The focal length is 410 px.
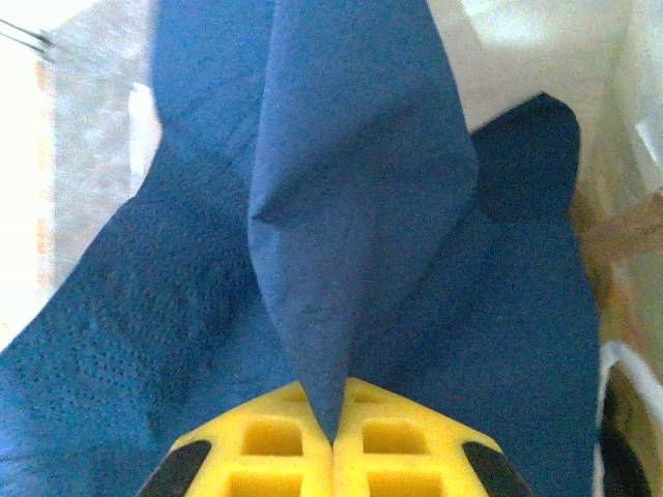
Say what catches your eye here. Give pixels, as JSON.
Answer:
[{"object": "blue napkin", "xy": [352, 207]}]

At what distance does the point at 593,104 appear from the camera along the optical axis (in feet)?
0.916

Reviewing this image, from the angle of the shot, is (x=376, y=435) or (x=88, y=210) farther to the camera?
(x=88, y=210)

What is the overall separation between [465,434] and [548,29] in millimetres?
330

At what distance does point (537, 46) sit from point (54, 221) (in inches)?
26.08

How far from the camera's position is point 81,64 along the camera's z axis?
0.599 metres

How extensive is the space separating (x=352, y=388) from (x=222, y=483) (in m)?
0.034

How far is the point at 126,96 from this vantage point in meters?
0.540

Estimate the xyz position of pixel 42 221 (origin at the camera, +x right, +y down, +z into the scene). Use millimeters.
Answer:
(-456, -38, 625)

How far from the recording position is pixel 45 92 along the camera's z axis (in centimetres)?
64.6

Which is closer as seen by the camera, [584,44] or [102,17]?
[584,44]

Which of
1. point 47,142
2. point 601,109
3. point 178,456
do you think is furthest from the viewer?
point 47,142

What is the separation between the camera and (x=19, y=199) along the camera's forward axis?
65.0 cm

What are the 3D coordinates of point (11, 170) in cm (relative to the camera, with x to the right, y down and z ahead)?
(-52.1, -12.0, 64.6)

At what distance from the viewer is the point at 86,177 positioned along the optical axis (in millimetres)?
573

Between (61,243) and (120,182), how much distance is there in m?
0.157

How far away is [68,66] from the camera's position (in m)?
0.615

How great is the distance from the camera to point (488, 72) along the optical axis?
313mm
